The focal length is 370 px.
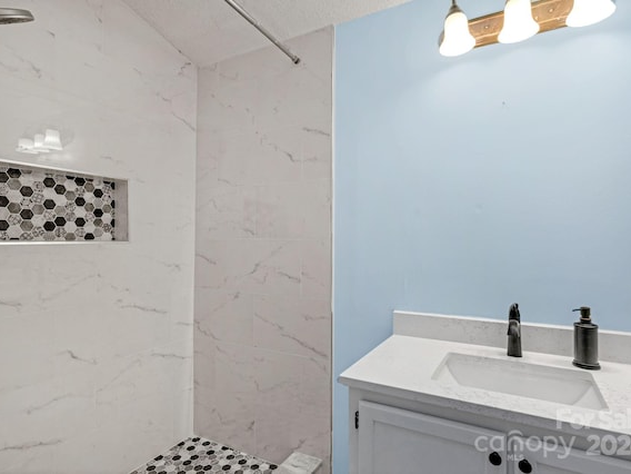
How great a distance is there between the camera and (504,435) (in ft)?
3.12

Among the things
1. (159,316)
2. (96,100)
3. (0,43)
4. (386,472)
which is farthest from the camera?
(159,316)

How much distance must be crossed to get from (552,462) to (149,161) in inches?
80.9

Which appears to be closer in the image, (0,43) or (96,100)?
(0,43)

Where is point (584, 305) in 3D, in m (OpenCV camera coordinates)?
(0.98, 0.25, 1.33)

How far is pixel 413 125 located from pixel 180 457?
83.0 inches

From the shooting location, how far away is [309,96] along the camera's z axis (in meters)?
1.87

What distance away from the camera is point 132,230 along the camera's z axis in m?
1.88

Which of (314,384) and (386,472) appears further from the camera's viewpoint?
(314,384)

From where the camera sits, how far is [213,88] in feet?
7.14

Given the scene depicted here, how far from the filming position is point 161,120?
2031 mm

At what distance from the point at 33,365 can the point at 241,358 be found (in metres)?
0.94

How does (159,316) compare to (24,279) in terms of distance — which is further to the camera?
(159,316)

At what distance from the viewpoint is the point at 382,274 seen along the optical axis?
5.53ft

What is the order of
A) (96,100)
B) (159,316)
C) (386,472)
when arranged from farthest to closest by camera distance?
(159,316)
(96,100)
(386,472)

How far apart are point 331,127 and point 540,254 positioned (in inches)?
42.2

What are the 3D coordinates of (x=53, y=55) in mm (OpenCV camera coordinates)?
(-1120, -777, 1565)

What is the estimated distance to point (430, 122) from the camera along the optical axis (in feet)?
5.22

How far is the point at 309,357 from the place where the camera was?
72.9 inches

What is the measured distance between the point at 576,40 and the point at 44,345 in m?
2.40

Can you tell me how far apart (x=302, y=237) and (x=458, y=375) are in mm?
943

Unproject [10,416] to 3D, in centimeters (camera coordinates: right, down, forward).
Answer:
(-120, 71, 144)

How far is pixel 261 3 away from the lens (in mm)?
1742
